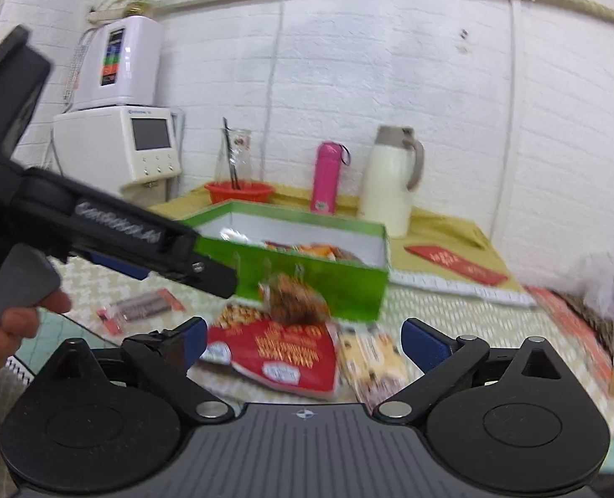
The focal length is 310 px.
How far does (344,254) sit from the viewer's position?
0.415 meters

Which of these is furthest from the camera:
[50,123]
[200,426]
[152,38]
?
[50,123]

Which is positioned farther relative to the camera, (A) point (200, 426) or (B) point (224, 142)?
(B) point (224, 142)

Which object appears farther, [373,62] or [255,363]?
[373,62]

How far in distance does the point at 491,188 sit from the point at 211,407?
2.807ft

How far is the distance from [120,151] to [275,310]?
2.246ft

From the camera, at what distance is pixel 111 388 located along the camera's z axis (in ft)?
0.182

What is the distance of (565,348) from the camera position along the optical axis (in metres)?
0.285

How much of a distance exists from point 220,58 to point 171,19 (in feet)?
0.968

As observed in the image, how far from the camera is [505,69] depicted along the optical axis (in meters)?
0.609

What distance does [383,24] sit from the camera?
661 mm

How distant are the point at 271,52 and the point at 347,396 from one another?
0.865 m

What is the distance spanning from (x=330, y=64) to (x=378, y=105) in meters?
0.173

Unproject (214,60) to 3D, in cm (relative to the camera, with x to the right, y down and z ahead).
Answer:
(-28.1, -57.2, 80.0)

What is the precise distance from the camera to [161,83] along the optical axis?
33.83 inches

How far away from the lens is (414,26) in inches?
25.27

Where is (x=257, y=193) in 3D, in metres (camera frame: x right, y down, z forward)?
(-0.116, -0.130, 0.720)

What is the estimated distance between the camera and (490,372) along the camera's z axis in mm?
78

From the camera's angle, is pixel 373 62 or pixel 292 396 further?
pixel 373 62

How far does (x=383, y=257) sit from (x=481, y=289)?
0.643 feet

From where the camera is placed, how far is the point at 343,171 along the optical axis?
31.88 inches

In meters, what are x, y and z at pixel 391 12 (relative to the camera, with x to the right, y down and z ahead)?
(0.228, -0.637, 0.643)

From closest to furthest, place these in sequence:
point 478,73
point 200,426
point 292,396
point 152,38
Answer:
point 200,426
point 292,396
point 478,73
point 152,38
